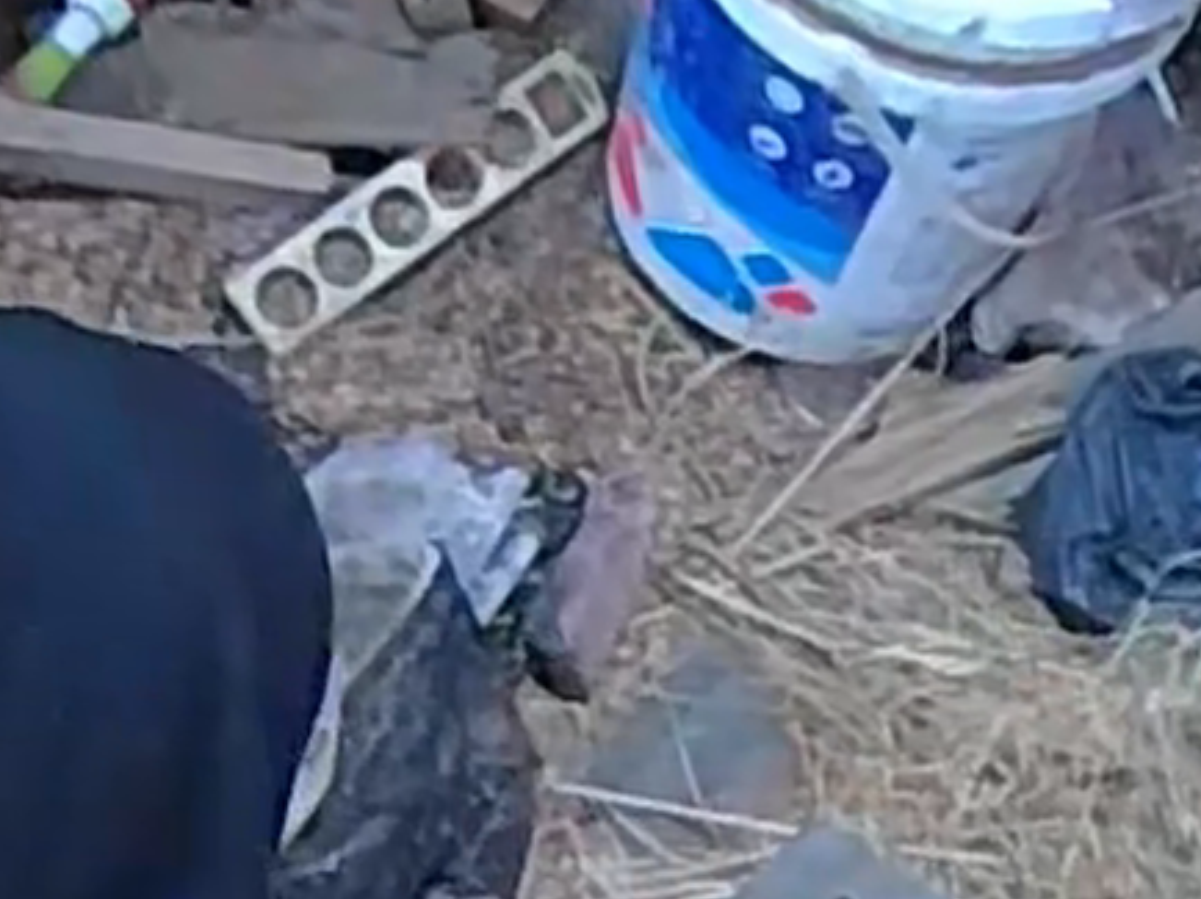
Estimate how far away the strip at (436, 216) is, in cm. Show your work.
Edges: (239, 328), (598, 78)
Actual size: about 27.0 cm
Size in the image = sqrt((598 - 239)^2 + (328 - 78)^2) = 437 px
Focal length: about 2140 px
Depth = focal length * actual size / size in the image = 2140 * 27.0 / 437 = 132.2 cm
